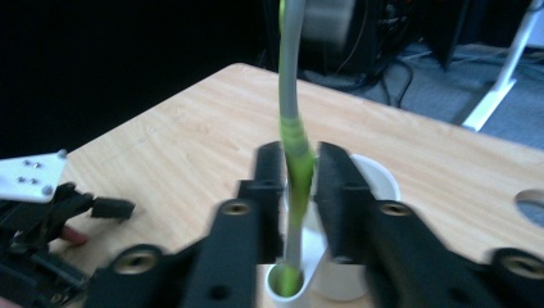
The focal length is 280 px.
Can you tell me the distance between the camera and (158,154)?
411 millimetres

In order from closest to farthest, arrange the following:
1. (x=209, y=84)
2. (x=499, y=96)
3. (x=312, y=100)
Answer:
(x=312, y=100) → (x=209, y=84) → (x=499, y=96)

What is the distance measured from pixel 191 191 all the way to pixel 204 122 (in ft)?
0.488

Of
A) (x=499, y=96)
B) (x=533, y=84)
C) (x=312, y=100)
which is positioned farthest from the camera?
(x=533, y=84)

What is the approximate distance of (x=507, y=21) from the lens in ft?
4.688

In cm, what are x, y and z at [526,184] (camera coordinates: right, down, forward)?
(25.8, 3.1, 28.0)

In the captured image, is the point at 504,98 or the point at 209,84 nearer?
the point at 209,84

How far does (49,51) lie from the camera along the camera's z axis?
2.598 feet

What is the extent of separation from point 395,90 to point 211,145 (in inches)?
51.79

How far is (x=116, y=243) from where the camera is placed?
0.305 meters

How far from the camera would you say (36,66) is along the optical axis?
2.564ft

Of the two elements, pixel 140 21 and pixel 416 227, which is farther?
pixel 140 21

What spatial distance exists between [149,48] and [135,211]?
854 millimetres

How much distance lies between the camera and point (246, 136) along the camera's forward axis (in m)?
0.412

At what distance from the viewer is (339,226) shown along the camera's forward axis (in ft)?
0.253

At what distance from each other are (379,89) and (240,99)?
1202 millimetres

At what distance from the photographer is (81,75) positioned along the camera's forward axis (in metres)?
0.868

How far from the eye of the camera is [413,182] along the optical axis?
11.92 inches

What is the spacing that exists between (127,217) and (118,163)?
122 millimetres

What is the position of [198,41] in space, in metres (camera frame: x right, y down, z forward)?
(-0.303, -0.463, 1.150)

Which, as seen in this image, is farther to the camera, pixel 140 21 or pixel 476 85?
pixel 476 85

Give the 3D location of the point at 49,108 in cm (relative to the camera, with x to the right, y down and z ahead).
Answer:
(-66.9, -13.6, 83.4)

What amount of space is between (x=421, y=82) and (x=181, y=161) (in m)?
1.473
